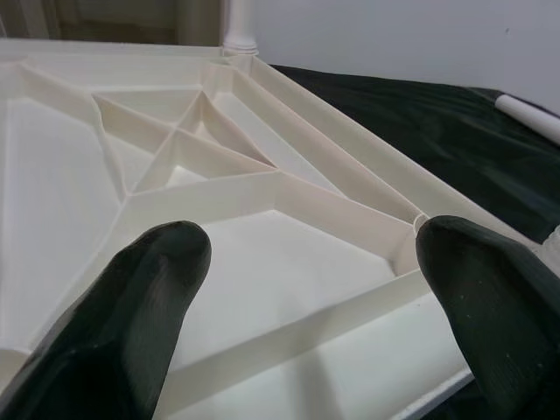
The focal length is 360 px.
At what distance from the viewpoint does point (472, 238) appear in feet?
0.261

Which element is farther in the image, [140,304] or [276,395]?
[276,395]

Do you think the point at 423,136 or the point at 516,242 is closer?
the point at 516,242

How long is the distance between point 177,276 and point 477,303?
67mm

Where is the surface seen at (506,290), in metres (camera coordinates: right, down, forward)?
(0.043, 0.016, 0.068)

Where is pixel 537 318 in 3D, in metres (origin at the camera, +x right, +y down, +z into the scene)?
(0.044, 0.019, 0.061)

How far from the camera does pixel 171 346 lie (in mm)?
79

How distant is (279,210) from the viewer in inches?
9.66

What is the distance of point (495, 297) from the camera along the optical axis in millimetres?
71

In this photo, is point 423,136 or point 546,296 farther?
point 423,136

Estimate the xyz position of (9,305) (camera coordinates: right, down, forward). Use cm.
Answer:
(-11.7, 4.2, 15.0)

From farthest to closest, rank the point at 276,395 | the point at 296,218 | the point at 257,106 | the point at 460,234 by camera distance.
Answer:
the point at 257,106, the point at 296,218, the point at 276,395, the point at 460,234

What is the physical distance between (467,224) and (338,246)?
5.65 inches

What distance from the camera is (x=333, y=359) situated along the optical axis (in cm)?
16.5

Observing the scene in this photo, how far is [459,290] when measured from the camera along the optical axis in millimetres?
84

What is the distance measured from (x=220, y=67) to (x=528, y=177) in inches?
14.62

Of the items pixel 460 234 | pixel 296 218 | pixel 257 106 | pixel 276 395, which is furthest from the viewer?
pixel 257 106

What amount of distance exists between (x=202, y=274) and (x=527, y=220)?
33.7 cm

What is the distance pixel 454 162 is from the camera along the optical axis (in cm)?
40.0

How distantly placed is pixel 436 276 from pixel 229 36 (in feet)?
1.432

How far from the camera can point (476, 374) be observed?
7.7 cm

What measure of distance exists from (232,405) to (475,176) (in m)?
0.349

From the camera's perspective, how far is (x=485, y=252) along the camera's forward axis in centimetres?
7.5
